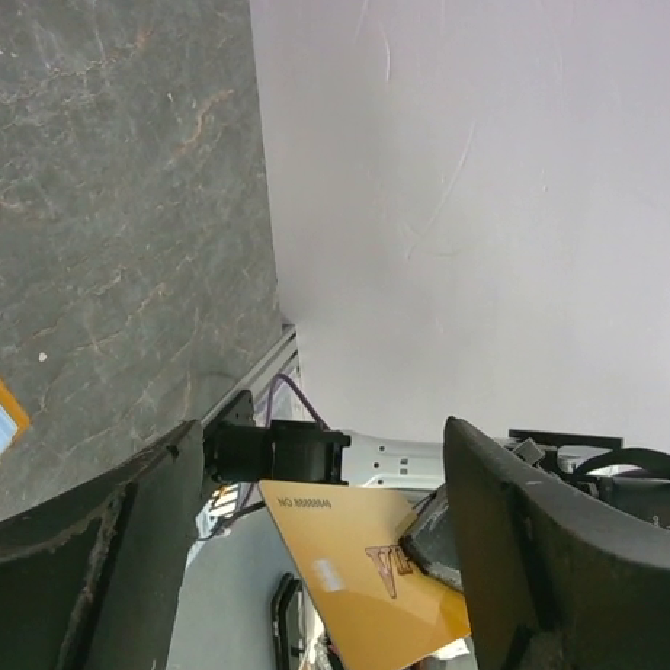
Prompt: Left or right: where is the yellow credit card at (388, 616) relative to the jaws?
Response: right

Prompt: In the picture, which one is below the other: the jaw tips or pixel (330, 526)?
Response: pixel (330, 526)

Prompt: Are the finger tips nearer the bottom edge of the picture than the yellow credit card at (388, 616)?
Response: no

